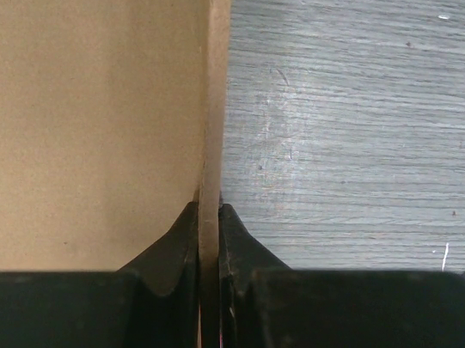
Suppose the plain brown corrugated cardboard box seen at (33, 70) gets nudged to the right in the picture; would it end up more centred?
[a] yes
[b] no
[a]
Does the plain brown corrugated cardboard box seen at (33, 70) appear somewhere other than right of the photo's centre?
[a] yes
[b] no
[a]
